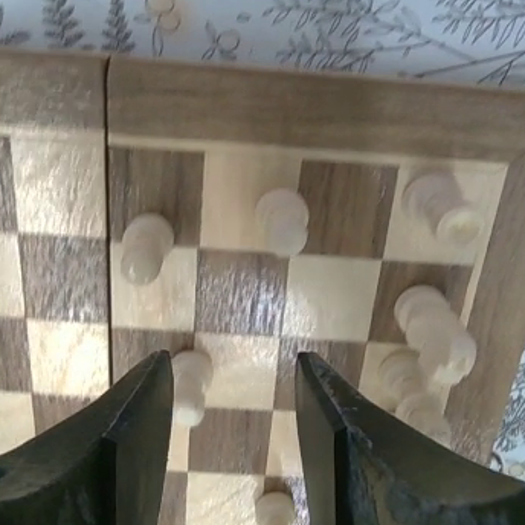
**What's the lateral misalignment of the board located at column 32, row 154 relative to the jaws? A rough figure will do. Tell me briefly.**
Probably 60 millimetres to the left.

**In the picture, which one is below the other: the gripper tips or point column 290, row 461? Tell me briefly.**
In the picture, point column 290, row 461 is below the gripper tips.

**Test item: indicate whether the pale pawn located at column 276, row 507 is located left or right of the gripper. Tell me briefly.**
Right!

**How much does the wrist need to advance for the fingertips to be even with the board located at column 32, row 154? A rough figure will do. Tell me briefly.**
Roughly 67 millimetres ahead of the tips.

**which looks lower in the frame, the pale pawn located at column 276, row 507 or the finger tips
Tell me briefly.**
In the frame, the pale pawn located at column 276, row 507 appears lower than the finger tips.

